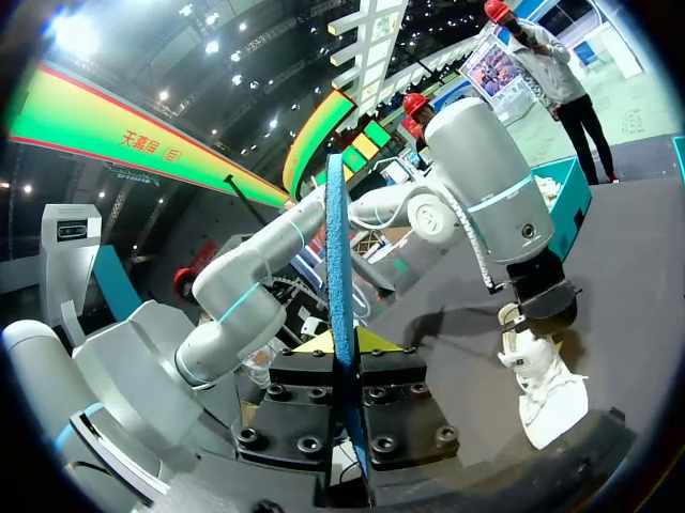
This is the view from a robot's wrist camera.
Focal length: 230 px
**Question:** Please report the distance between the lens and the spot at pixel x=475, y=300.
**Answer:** That's 0.595 meters.

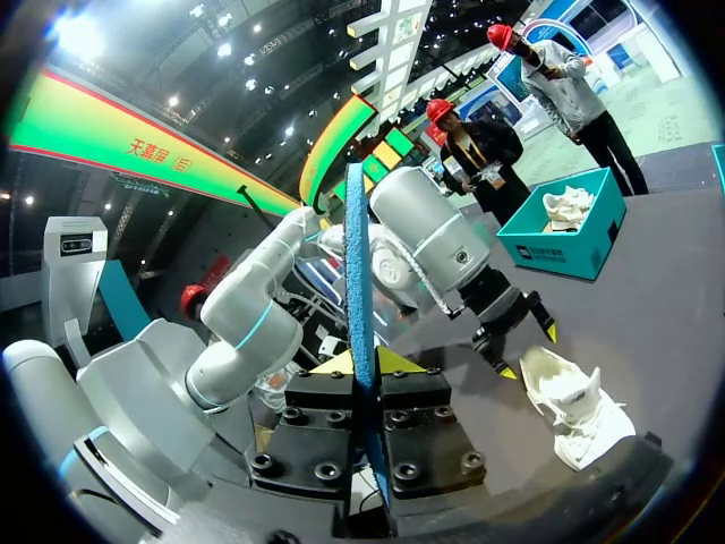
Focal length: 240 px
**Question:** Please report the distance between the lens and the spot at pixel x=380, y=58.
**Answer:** That's 5.238 meters.

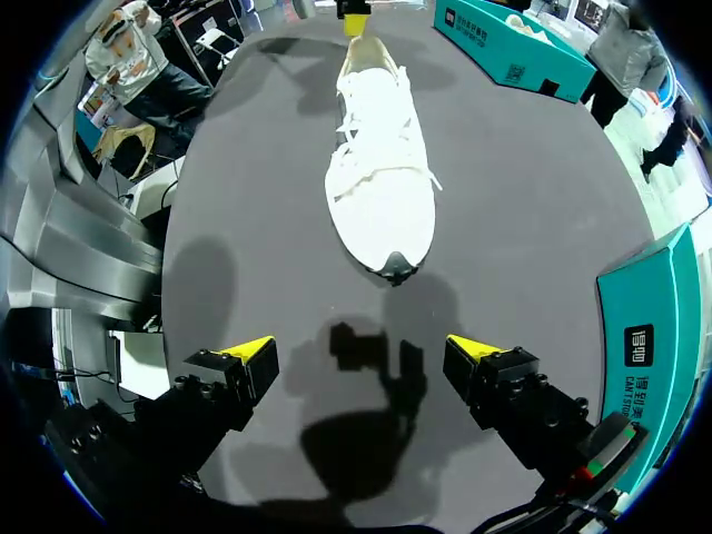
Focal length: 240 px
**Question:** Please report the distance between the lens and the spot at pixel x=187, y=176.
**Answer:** That's 0.304 meters.

